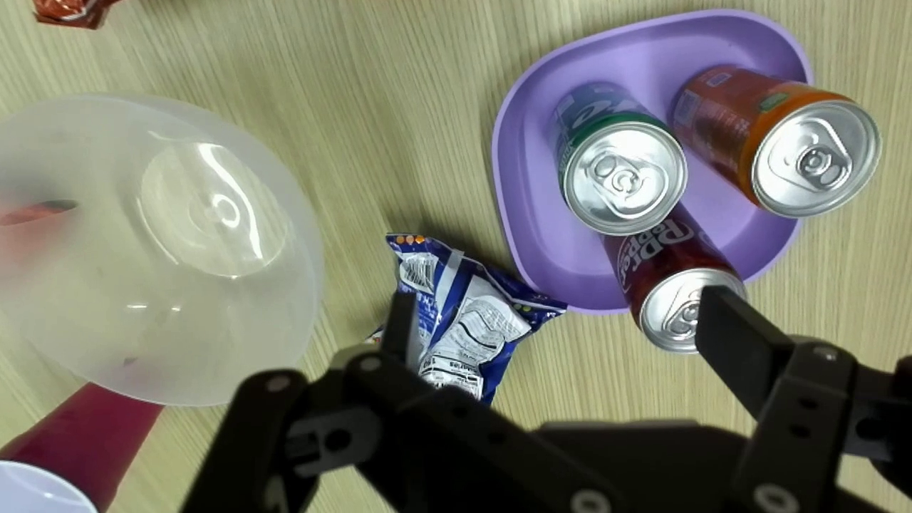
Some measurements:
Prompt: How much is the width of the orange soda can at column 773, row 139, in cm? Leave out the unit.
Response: 6

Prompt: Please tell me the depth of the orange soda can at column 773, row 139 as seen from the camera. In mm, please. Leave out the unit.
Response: 231

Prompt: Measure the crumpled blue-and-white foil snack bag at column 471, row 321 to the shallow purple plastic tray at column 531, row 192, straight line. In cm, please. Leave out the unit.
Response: 10

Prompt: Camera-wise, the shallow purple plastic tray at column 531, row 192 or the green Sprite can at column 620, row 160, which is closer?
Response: green Sprite can

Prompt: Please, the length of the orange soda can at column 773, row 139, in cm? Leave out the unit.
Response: 11

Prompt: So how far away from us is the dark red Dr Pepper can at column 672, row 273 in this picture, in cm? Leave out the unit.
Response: 26

